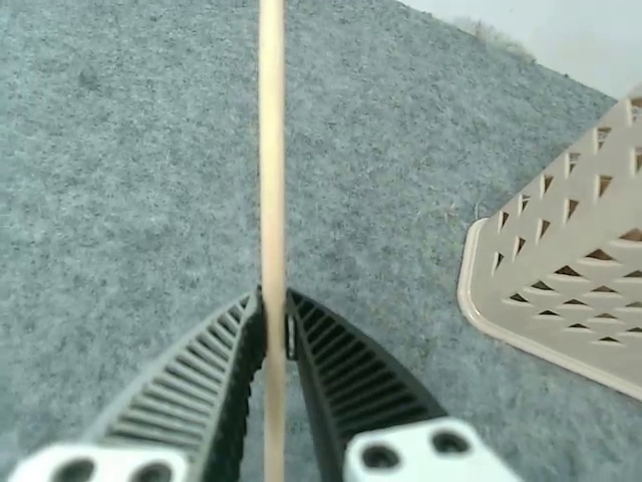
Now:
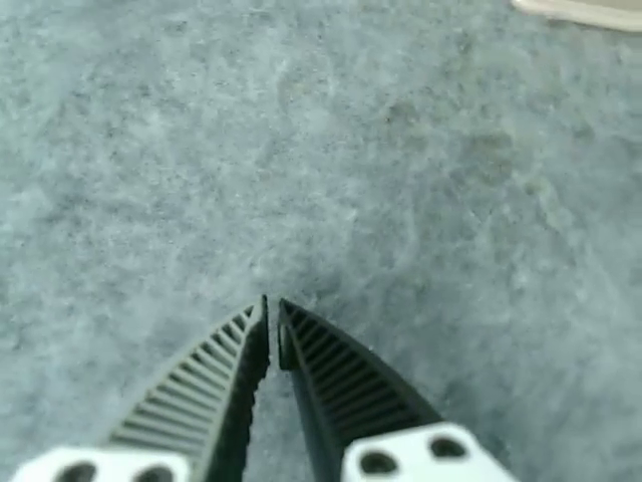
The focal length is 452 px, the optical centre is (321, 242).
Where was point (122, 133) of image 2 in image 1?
[112, 377]
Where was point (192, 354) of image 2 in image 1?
on the gripper
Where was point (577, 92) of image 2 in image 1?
[504, 410]
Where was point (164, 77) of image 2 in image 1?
[164, 328]
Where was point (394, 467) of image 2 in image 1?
on the gripper
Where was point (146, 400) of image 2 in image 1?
on the gripper
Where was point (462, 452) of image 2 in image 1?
on the gripper
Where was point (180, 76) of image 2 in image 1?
[179, 329]
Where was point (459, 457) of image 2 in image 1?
on the gripper
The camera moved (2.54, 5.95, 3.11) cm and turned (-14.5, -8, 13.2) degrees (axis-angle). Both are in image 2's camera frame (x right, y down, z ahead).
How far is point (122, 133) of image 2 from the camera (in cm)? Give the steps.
Same point in image 1: (112, 377)
Lens distortion: small
With the camera's turn undone = (112, 377) rotated by (14.5, 8, -13.2) degrees = (212, 289)
Parallax in y = 289 - 133 = 156 px
Pixels from centre = 289 - 242 = 47 px
Depth = (focal length · move down - pixels from centre · move ahead) / parallax = (452 · 5.95 - 47 · 3.11) / 156 = (2689.4 - 146.17) / 156 = 2543.23 / 156 = 16.3 cm
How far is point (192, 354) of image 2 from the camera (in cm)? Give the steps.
Same point in image 1: it moves with the camera, so can't triangulate
Depth by eye ≈ 10.3 cm
